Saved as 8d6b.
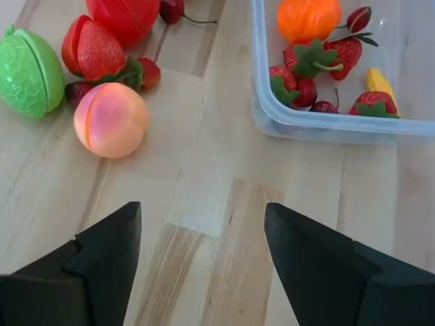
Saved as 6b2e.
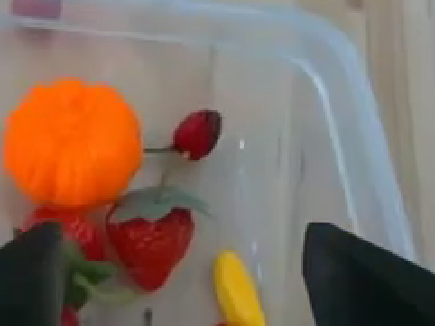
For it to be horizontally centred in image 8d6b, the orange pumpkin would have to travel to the left.
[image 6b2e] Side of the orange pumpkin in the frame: left.
